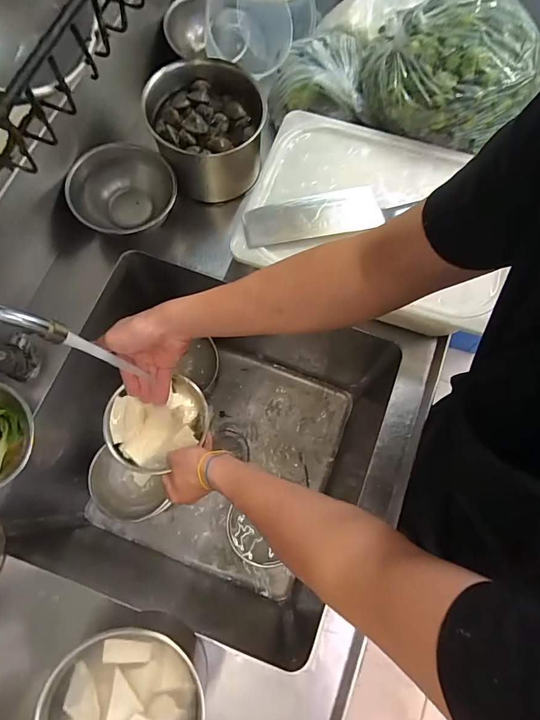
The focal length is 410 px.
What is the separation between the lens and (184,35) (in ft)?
2.648

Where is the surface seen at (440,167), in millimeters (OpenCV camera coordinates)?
(272, -305, 658)

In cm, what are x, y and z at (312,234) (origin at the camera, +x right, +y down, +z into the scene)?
(6.3, -18.4, 60.9)

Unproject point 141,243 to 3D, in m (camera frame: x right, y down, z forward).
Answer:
(-0.234, -0.211, 0.755)

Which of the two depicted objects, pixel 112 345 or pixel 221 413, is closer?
pixel 112 345

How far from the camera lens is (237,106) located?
69.1 centimetres

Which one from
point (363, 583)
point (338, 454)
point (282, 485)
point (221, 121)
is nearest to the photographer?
point (363, 583)

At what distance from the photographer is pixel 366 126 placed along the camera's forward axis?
2.283ft

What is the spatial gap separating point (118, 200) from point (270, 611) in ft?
2.700

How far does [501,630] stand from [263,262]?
20.09 inches

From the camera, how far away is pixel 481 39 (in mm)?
582

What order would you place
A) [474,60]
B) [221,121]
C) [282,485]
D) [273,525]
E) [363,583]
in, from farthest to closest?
[221,121], [474,60], [282,485], [273,525], [363,583]

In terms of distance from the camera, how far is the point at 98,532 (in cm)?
85.5

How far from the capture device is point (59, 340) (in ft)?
1.461

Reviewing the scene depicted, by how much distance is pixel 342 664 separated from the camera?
52.8cm

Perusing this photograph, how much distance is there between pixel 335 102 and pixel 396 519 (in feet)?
2.227

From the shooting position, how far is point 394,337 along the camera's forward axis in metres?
0.670

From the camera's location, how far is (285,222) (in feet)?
2.021

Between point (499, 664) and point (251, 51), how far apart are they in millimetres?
970

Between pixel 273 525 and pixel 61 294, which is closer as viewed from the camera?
pixel 273 525

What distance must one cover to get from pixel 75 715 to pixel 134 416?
1.201 feet

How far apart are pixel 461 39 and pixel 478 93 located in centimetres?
7.6
